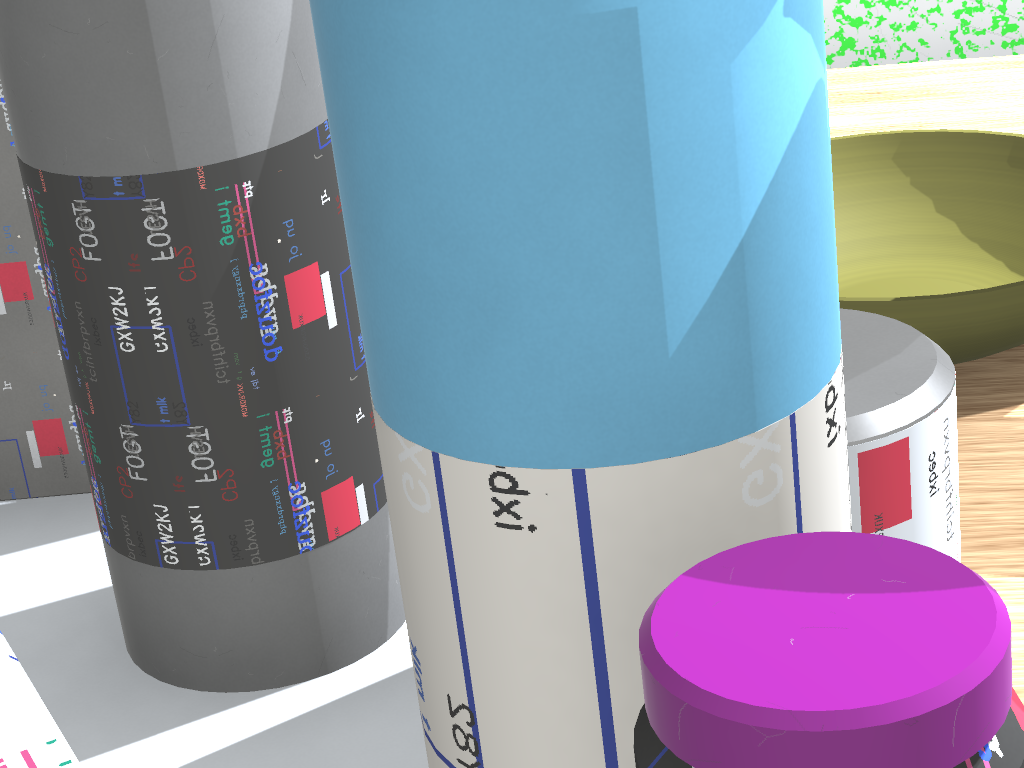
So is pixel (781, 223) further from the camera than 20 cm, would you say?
Yes
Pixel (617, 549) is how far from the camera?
35.8 cm
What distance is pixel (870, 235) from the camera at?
82.8 cm
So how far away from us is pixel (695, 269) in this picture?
34.0 cm
